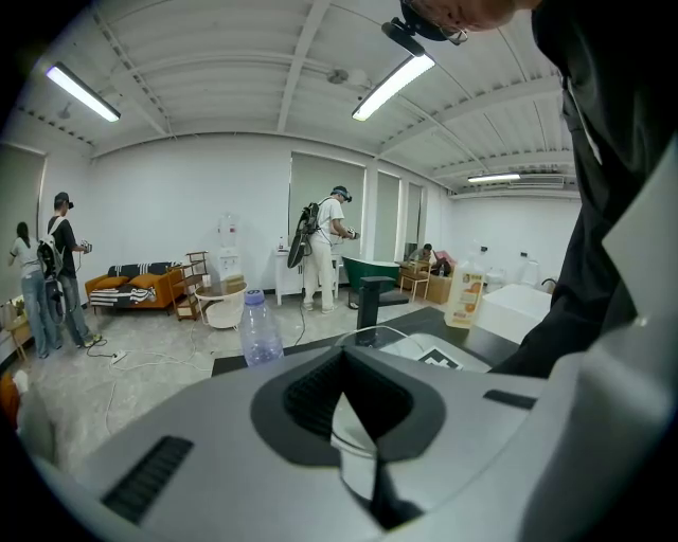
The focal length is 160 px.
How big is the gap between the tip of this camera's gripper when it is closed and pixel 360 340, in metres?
0.36

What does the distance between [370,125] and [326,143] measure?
0.87m

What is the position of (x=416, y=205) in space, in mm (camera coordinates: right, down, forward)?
(2002, -1655, 3755)

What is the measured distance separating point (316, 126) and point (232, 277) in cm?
266.7

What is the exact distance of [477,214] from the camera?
3.51 m

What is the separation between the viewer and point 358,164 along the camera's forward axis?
9.487 feet

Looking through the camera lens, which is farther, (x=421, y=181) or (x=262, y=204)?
(x=421, y=181)

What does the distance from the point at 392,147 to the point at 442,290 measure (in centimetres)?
265.5

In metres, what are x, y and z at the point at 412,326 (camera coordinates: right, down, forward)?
(0.254, 0.199, 0.512)

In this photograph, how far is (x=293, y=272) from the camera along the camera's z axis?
2286 mm

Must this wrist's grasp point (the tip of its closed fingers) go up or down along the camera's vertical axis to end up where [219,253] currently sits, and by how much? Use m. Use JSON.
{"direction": "up", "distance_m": 0.269}

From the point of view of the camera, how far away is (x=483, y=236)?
3.44m

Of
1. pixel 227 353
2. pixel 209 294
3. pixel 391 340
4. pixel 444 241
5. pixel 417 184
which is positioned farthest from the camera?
pixel 444 241

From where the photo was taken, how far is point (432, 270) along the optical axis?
105.44 inches

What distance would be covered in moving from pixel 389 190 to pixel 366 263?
6.374 ft

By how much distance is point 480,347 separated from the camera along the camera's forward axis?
0.37 meters

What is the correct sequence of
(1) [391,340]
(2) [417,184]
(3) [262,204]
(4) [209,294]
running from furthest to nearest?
(2) [417,184], (3) [262,204], (4) [209,294], (1) [391,340]

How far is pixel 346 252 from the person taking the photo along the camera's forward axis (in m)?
3.19

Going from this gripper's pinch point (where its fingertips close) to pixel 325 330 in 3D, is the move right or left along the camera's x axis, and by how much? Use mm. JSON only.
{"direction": "left", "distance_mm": 164}

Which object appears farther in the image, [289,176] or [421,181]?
[421,181]

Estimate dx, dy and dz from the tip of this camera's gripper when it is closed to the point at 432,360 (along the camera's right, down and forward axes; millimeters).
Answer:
(149, 100, 116)

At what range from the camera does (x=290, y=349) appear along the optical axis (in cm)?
38.3

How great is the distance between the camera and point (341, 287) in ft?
10.26

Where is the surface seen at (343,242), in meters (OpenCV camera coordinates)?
(0.082, -0.526, 3.120)

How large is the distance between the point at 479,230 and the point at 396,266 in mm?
3012

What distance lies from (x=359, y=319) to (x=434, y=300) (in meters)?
2.65

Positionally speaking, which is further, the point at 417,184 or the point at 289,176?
the point at 417,184
